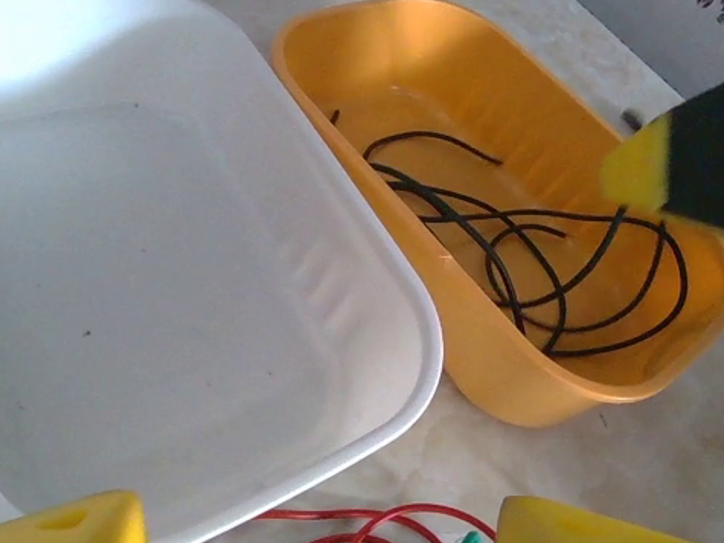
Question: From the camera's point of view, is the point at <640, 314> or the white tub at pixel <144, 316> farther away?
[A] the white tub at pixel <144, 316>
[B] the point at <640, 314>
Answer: [B]

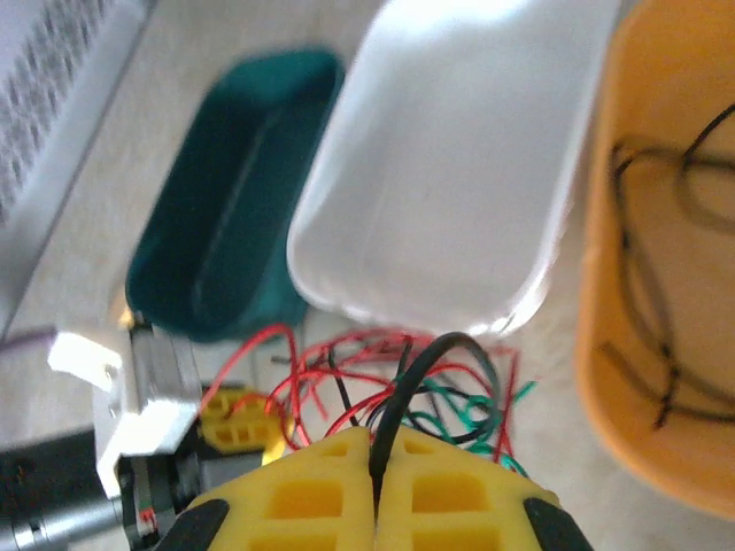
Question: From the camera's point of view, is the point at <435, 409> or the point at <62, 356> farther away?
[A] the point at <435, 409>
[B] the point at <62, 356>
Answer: [A]

